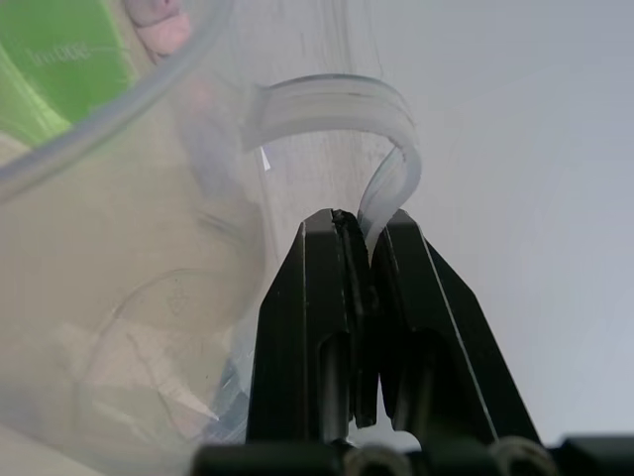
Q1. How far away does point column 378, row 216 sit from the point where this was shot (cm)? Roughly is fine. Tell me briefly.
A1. Seen from the camera, point column 378, row 216 lies at a depth of 7 cm.

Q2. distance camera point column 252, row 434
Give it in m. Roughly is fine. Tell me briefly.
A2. The depth of point column 252, row 434 is 0.06 m.

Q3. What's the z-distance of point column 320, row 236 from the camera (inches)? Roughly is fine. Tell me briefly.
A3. Along the camera's viewing axis, point column 320, row 236 is 3 in out.

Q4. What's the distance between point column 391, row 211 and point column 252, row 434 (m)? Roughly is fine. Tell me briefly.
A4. The estimated distance from point column 252, row 434 to point column 391, row 211 is 0.05 m.

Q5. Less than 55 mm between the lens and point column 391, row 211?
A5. no

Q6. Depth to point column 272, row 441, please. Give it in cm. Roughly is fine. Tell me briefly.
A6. Measured from the camera, point column 272, row 441 is 6 cm away.

